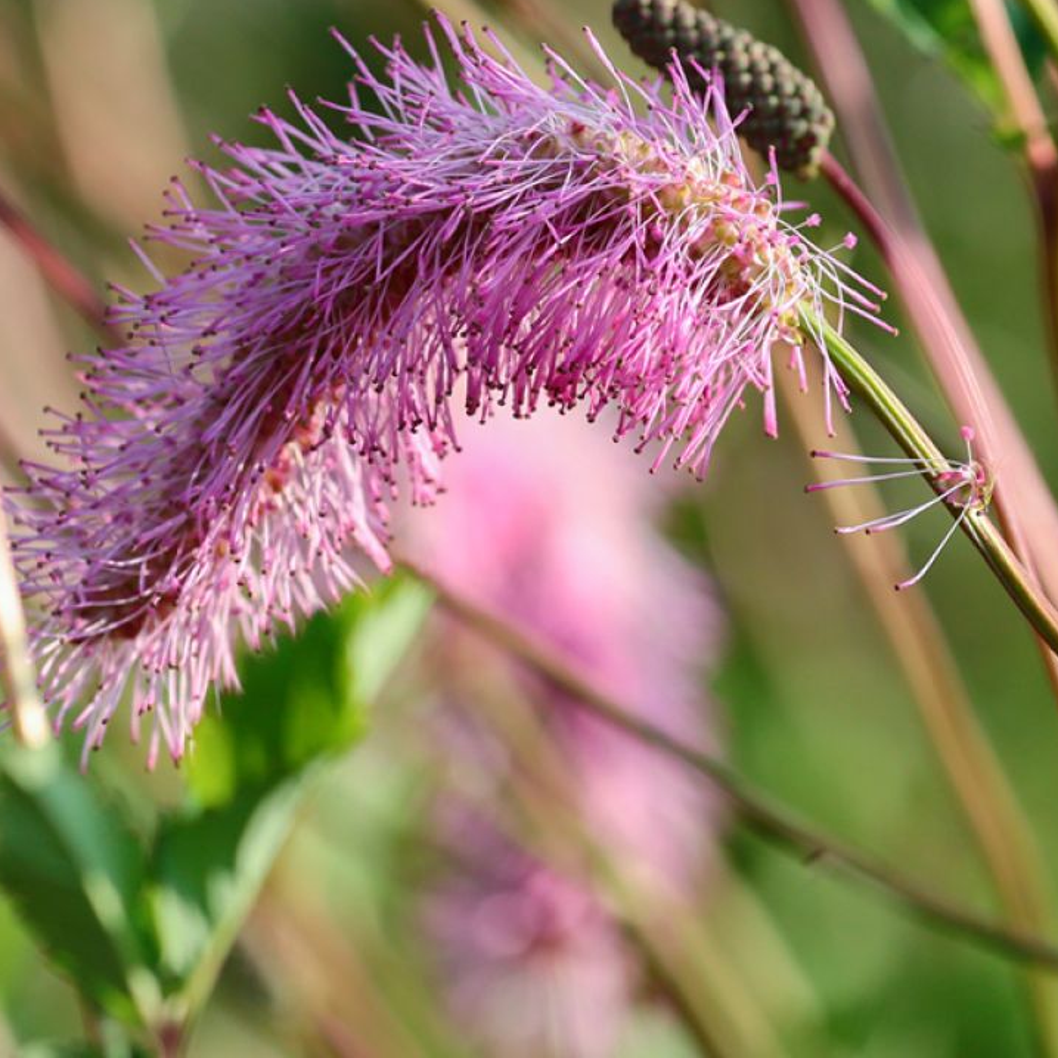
(1) Checking: how far is the blurred green leaf at (266, 775) from my camera right now? Tell me briefly.
Solution: Roughly 23.8 centimeters from the viewpoint.
